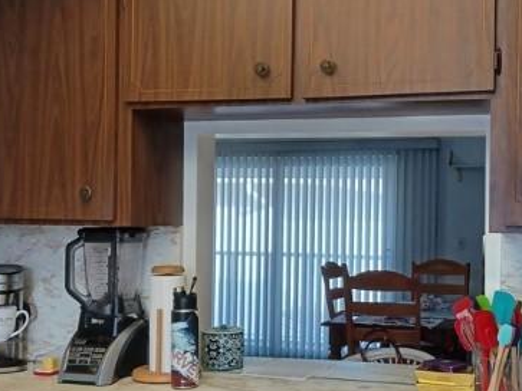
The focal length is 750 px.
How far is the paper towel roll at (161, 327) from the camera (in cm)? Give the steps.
Endpoints: (166, 264), (162, 376)
Actual span ≈ 34.1 cm
Apparent span = √((166 − 162)² + (376 − 264)²) = 112 px
Depth = focal length × actual span ÷ apparent span = 750 × 34.1 ÷ 112 = 228.3 cm
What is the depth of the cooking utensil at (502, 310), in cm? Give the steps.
Endpoints: (503, 290), (503, 325)
Actual span ≈ 9.4 cm
Apparent span = 325 − 290 = 35 px
Depth = focal length × actual span ÷ apparent span = 750 × 9.4 ÷ 35 = 201.4 cm
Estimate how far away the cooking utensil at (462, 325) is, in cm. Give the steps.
Endpoints: (467, 296), (467, 353)
Actual span ≈ 15.3 cm
Apparent span = 353 − 296 = 57 px
Depth = focal length × actual span ÷ apparent span = 750 × 15.3 ÷ 57 = 201.3 cm
